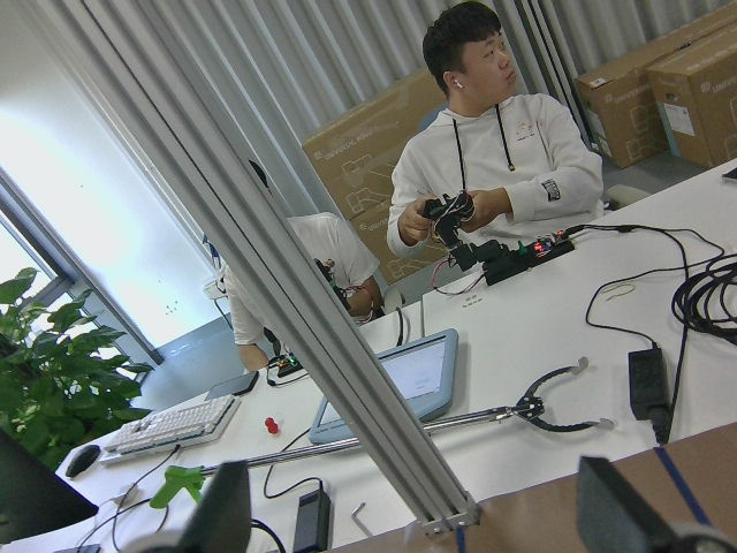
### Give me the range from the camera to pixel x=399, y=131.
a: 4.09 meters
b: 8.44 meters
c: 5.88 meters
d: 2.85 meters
d

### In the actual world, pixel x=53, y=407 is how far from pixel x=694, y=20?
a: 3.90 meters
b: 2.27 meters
a

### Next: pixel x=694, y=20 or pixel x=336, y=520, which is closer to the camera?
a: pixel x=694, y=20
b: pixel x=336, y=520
b

